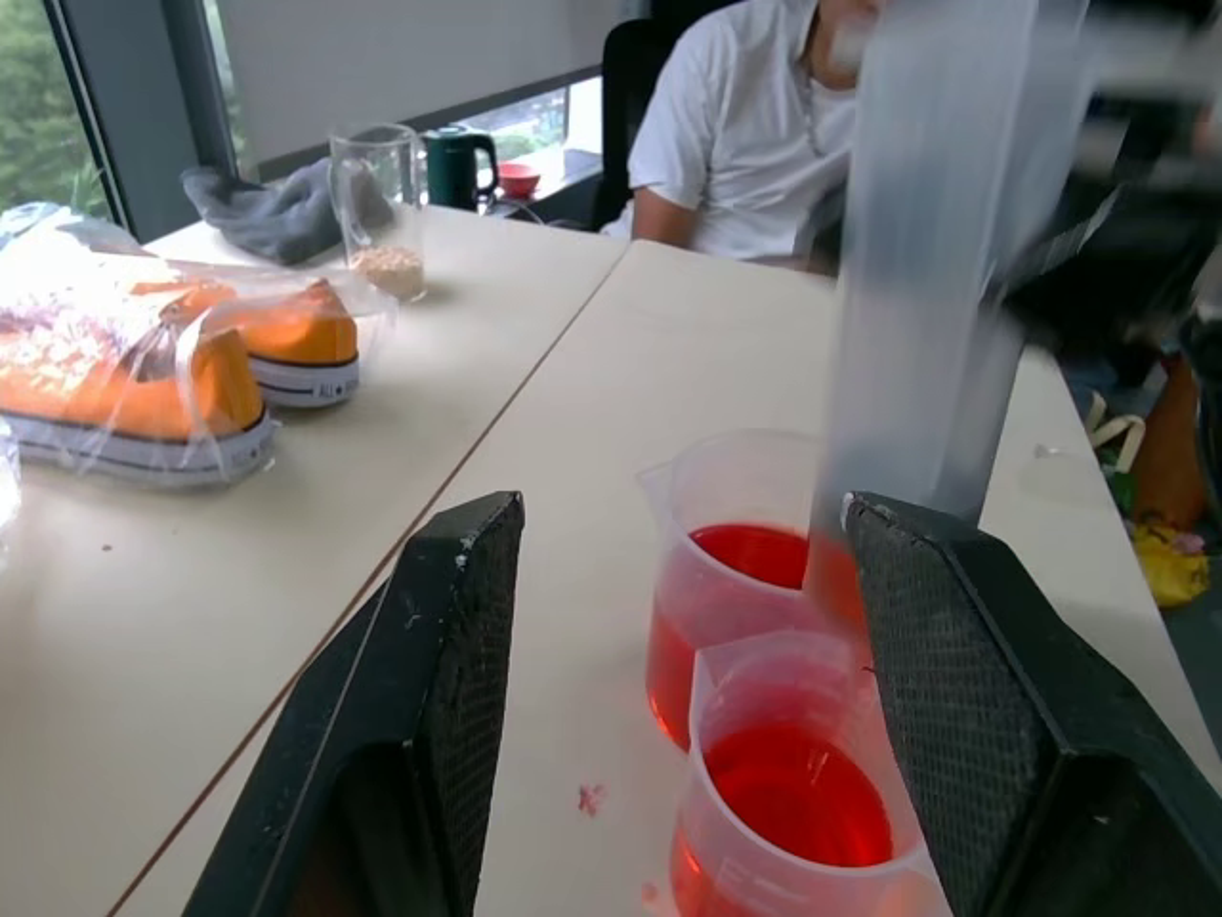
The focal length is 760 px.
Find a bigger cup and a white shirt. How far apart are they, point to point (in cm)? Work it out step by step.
Bigger cup: pixel (375, 157), depth ~ 54.4 cm
White shirt: pixel (745, 138), depth ~ 95.4 cm
Difference in the image plane ~ 39.1 cm
Depth difference = 95.4 - 54.4 = 41.0 cm
Total distance = sqrt(difference in the image plane**2 + depth difference**2) = sqrt(39.1**2 + 41.0**2) = 56.7 cm
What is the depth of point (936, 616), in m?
0.07
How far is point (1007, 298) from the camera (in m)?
0.14
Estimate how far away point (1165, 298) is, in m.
0.15
